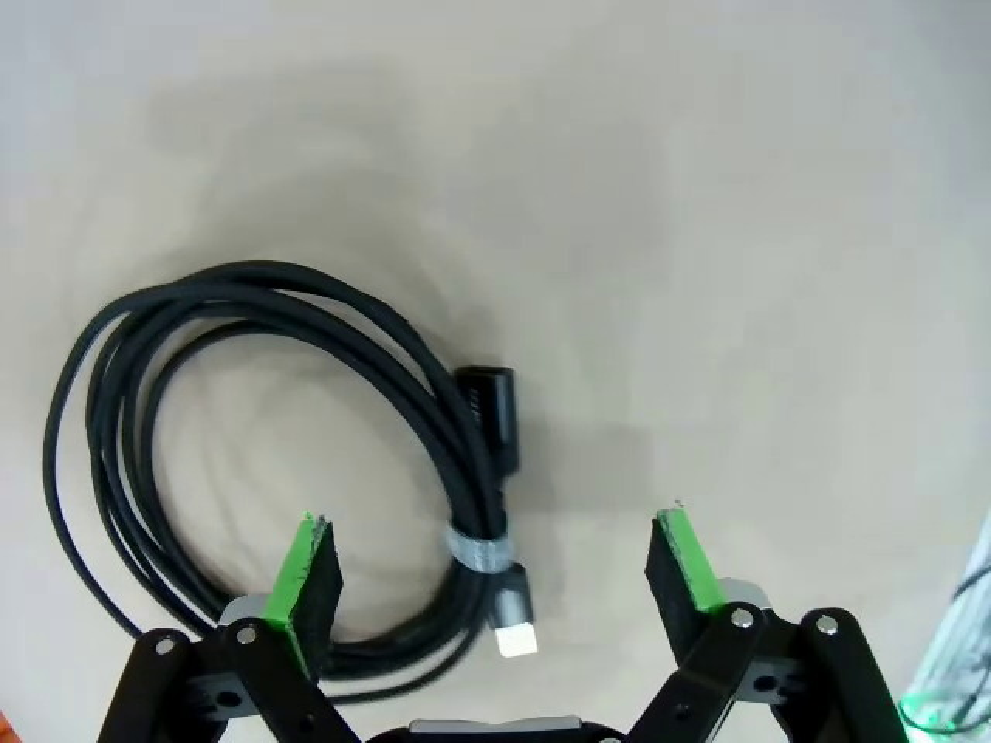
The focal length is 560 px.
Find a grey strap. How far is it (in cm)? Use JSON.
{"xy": [483, 556], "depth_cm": 15.1}
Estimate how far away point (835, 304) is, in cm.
15.1
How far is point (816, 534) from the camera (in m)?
0.17
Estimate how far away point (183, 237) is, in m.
0.15
